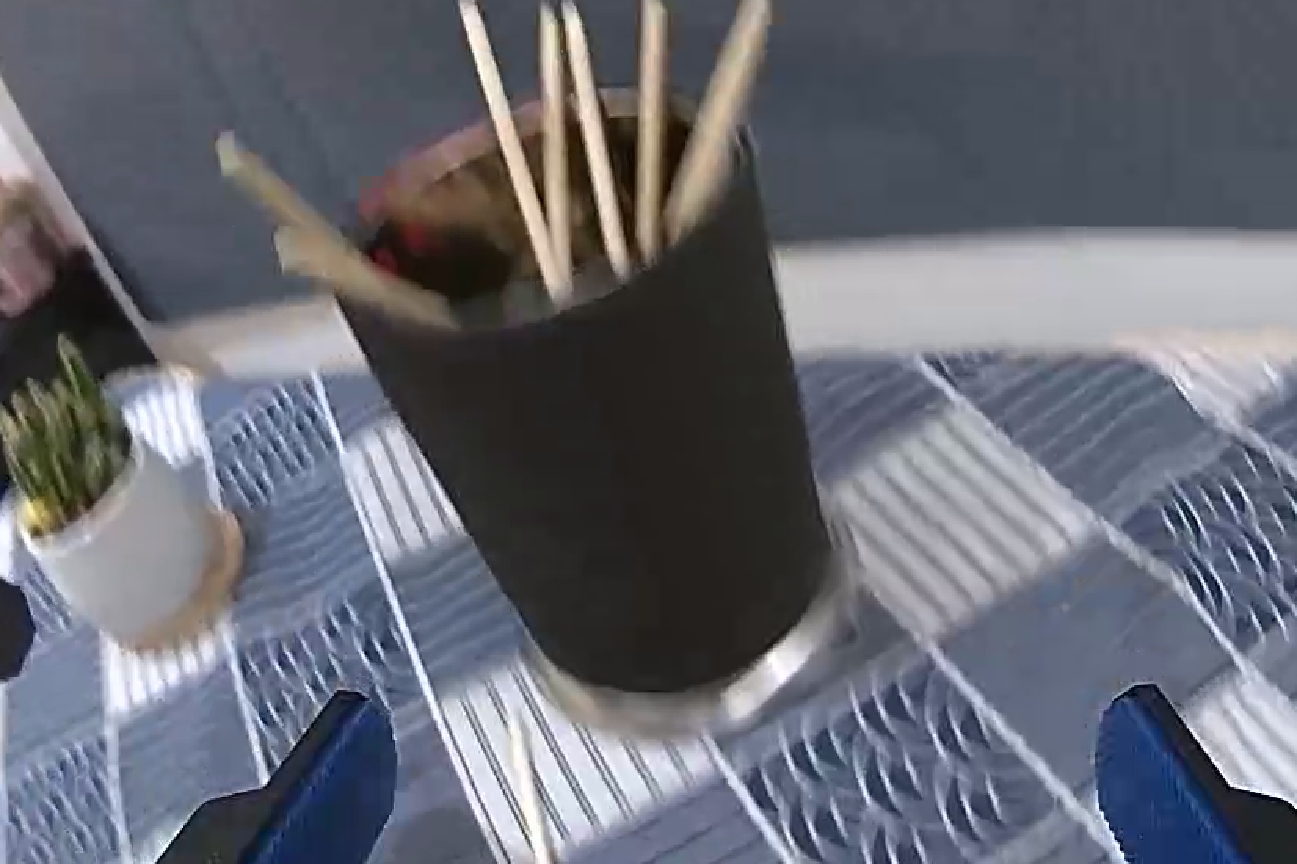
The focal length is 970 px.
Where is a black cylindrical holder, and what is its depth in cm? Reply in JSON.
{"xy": [618, 449], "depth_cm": 21.5}
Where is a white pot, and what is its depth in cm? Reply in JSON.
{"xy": [129, 569], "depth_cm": 33.1}
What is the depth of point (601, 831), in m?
0.271
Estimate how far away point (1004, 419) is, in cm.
35.2
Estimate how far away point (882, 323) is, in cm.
45.5
